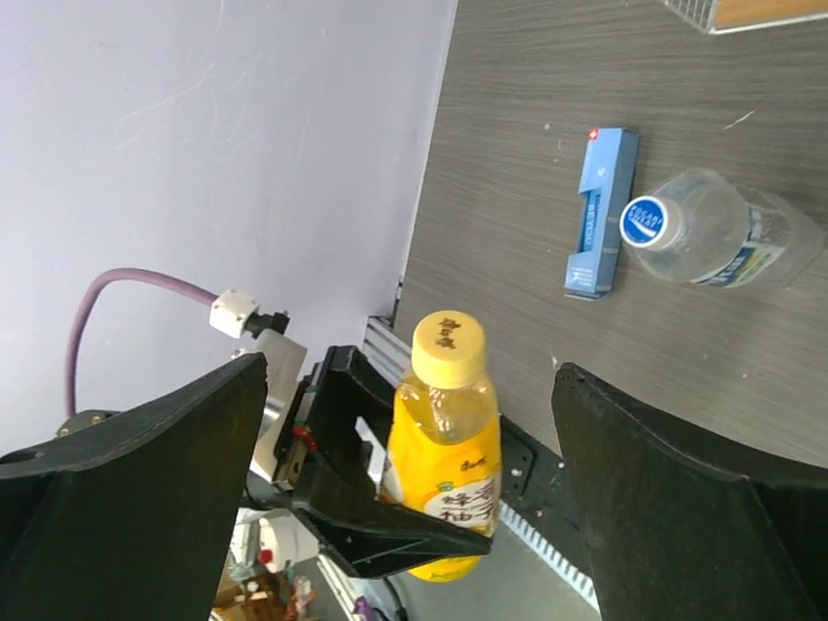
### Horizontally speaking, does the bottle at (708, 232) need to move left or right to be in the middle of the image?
left

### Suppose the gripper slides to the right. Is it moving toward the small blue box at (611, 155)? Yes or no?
Yes

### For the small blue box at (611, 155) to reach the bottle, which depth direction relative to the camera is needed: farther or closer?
closer

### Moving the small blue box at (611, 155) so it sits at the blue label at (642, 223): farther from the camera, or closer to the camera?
closer

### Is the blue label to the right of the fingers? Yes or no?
Yes

